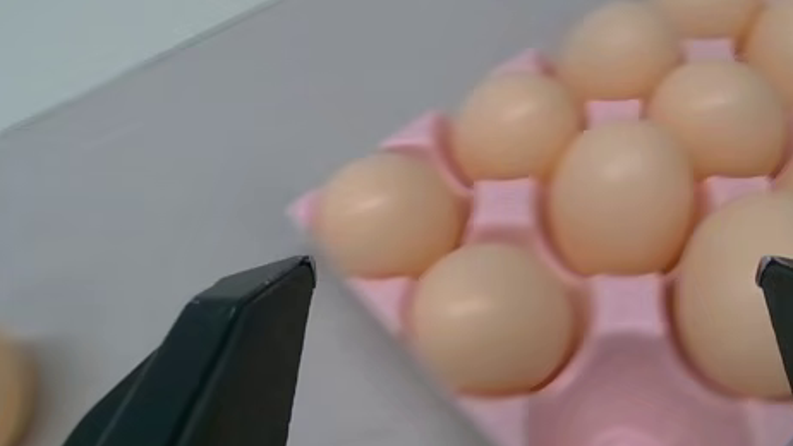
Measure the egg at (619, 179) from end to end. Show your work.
Physical size ≈ 3.9 cm
Edge pixels: (619, 122), (619, 273)
Size in pixels = 273 − 122 = 151 px
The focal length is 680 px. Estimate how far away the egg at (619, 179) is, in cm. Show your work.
Distance = focal length × physical size / size in pixels = 680 × 3.9 / 151 = 17.6 cm
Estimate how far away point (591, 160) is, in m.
0.17
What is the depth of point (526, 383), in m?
0.16
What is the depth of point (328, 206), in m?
0.17
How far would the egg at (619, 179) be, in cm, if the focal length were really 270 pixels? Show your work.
Distance = focal length × physical size / size in pixels = 270 × 3.9 / 151 = 7.0 cm
